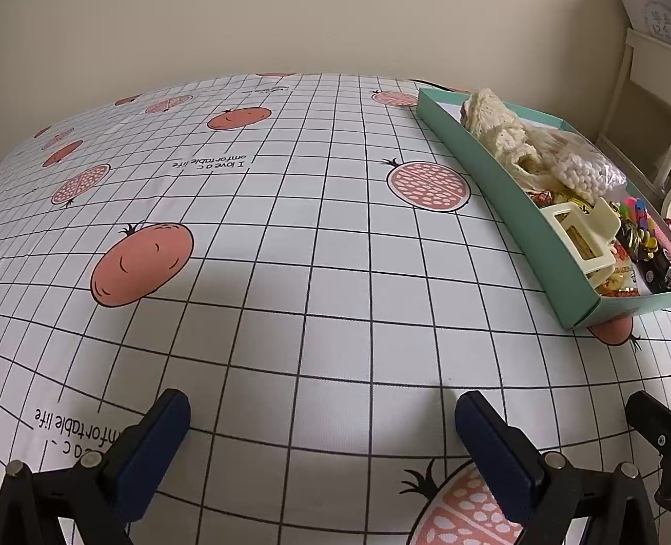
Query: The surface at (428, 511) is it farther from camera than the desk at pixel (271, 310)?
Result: no
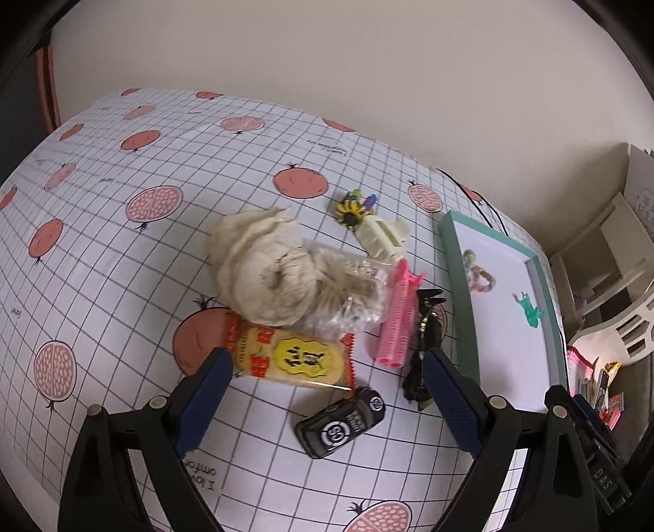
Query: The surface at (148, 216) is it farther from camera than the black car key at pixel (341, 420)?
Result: yes
